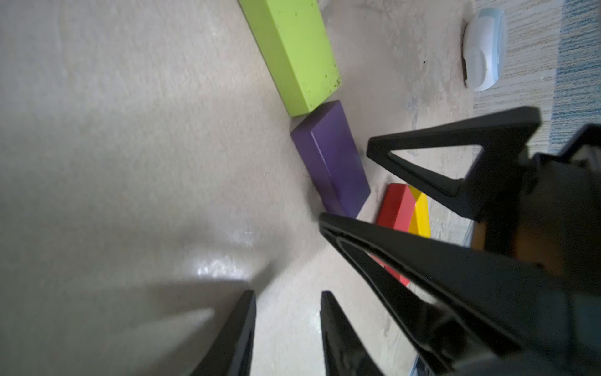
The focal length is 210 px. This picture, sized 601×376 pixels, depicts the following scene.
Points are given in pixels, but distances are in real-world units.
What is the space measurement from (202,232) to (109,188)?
32 millimetres

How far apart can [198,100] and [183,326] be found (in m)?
0.08

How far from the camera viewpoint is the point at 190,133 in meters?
0.08

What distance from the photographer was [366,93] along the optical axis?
0.15 metres

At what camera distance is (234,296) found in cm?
9.1

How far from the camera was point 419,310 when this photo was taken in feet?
0.33

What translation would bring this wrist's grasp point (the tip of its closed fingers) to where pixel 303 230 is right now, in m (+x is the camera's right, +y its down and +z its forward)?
(0.006, -0.025, 0.022)

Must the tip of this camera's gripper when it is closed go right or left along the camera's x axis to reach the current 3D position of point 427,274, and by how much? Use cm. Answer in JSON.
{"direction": "right", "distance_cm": 4.9}

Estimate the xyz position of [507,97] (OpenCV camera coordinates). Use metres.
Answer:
(0.440, -0.162, 0.427)

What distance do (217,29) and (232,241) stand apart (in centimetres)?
7.8

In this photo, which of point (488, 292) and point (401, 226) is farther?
point (401, 226)

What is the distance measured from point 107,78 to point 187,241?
5.3 cm

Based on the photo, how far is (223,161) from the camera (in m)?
0.09

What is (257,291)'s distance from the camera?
0.10 meters

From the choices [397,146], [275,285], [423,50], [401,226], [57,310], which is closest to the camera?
[57,310]

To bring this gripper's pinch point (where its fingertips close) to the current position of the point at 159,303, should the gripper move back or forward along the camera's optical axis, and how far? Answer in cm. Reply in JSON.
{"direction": "back", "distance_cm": 2.3}

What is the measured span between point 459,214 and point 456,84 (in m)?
0.27

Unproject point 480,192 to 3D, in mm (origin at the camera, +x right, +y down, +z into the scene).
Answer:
(117, 6, 130)

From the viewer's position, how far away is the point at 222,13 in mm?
81

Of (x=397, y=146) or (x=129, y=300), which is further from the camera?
(x=397, y=146)

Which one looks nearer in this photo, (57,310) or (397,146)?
(57,310)

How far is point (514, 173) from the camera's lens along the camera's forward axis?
0.12 m

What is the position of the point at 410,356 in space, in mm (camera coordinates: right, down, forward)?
(144, 196, 254)

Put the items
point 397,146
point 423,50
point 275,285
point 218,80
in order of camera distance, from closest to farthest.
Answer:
point 218,80
point 275,285
point 397,146
point 423,50

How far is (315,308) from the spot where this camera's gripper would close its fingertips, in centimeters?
4.2

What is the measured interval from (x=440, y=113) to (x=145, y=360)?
351 millimetres

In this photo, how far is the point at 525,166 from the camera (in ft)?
0.36
